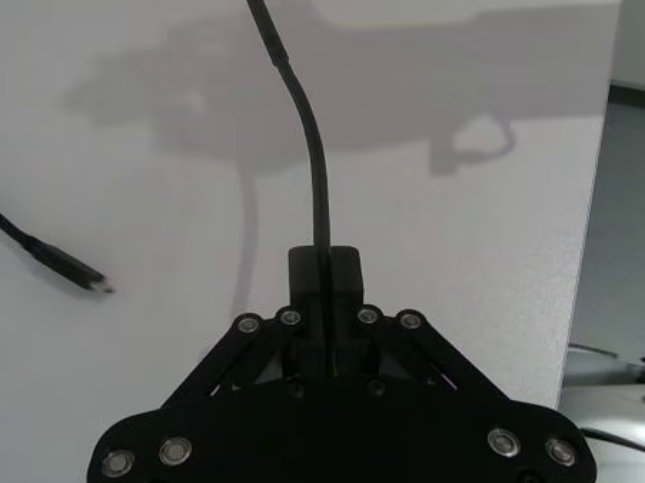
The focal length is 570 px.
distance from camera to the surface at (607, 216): 1.102 m.
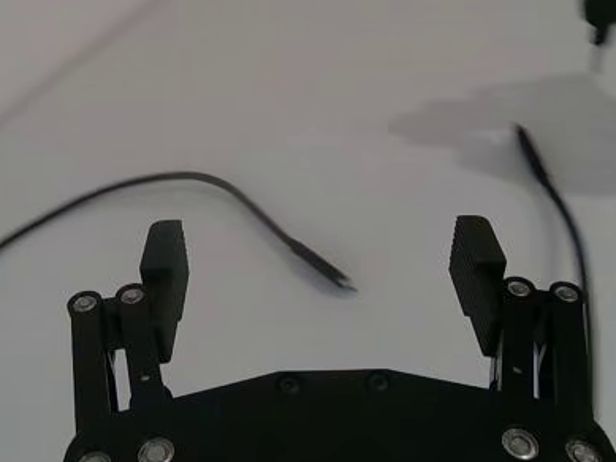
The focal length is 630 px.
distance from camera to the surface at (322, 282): 0.358 m.
